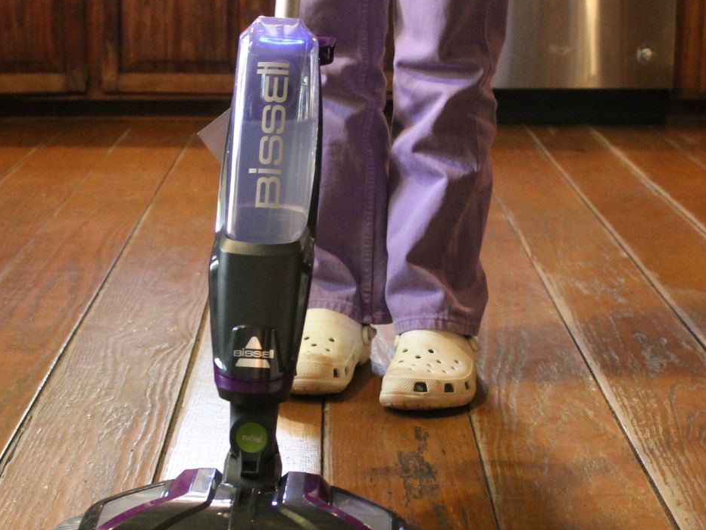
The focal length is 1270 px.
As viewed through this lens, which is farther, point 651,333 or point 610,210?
point 610,210

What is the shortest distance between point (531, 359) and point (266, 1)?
176 centimetres

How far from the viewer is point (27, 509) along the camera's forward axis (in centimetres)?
100

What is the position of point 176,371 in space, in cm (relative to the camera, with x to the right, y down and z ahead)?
(-19, 11, 134)

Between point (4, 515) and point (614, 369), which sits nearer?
point (4, 515)

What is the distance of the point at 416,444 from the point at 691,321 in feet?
1.72

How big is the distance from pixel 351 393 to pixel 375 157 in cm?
25

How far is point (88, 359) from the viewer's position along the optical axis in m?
1.37

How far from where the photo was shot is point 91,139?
276 centimetres

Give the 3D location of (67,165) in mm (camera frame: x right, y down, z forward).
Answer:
(-553, -192, 2462)

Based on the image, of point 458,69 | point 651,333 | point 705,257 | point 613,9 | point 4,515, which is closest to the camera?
point 4,515

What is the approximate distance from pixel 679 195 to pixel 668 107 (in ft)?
3.06

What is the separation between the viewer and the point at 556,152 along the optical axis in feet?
8.66

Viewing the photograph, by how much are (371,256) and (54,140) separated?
5.17 feet

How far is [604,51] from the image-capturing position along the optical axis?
116 inches

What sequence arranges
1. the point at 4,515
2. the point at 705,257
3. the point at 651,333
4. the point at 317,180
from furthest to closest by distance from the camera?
the point at 705,257
the point at 651,333
the point at 4,515
the point at 317,180

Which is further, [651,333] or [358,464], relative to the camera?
[651,333]

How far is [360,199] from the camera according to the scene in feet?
4.35

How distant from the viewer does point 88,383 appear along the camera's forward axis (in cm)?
130

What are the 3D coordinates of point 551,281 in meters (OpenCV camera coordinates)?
(0.27, 0.02, 1.72)

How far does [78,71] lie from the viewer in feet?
9.80

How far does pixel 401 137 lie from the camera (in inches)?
51.4

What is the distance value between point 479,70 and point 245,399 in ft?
1.91
